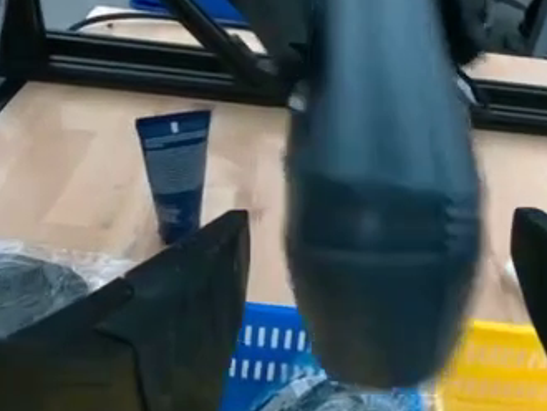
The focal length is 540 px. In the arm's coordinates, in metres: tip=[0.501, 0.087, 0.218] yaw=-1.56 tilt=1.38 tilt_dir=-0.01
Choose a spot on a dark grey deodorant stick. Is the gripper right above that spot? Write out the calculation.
Dark grey deodorant stick: at (373, 169)
Going straight down, the gripper lands at: (379, 227)
Gap right in the picture ~ -0.004 m
Gap up in the picture ~ -0.004 m
Picture right, in the arm's axes = (cos(yaw), sin(yaw)) = (cos(-1.56), sin(-1.56)) = (0.011, -1.000)
Picture up, in the arm's axes = (-sin(yaw), cos(yaw)) = (1.000, 0.011)
Move = gap right * picture right + gap up * picture up = -0.004 * (0.011, -1.000) + (-0.004) * (1.000, 0.011) = (-0.004, 0.004) m
New position = tip + move = (0.501, 0.087) + (-0.004, 0.004) = (0.497, 0.091) m
Distance to move = sqrt((-0.004)**2 + 0.004**2) = 0.006 m
Lined up (within 0.02 m)? 0.006 < 0.02, so yes
